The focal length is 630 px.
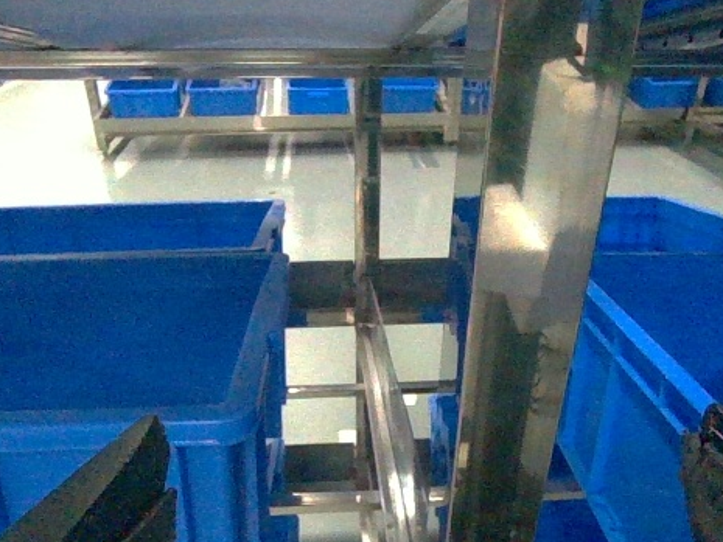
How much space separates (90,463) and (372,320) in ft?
2.587

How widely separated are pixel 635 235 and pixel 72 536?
106.6 cm

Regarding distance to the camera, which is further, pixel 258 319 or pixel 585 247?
pixel 258 319

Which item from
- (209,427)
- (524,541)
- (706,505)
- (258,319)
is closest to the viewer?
(706,505)

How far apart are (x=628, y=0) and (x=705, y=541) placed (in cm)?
12.5

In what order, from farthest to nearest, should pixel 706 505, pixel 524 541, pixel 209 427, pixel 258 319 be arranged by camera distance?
pixel 258 319 → pixel 209 427 → pixel 524 541 → pixel 706 505

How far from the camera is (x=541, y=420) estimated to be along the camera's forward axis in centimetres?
22.0

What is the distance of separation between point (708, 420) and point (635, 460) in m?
0.373

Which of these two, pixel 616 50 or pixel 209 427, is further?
pixel 209 427

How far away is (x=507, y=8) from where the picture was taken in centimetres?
15.5

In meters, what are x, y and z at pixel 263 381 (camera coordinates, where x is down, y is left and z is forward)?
(0.066, 0.059, 0.374)

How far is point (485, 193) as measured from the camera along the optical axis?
0.178m

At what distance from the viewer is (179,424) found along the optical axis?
0.312 meters

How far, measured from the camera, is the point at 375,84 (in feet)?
2.952

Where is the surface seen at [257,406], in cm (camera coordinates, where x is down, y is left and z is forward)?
(7.4, 5.7, 33.8)

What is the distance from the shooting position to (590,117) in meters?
0.167

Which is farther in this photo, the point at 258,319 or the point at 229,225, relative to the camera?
the point at 229,225

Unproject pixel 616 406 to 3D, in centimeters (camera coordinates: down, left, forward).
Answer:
(10.1, -18.9, 45.6)

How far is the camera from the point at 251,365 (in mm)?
380

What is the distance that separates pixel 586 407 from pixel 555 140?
0.394 metres

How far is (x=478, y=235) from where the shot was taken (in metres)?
0.186

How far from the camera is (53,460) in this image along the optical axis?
328 mm

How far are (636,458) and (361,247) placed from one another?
61.0 cm
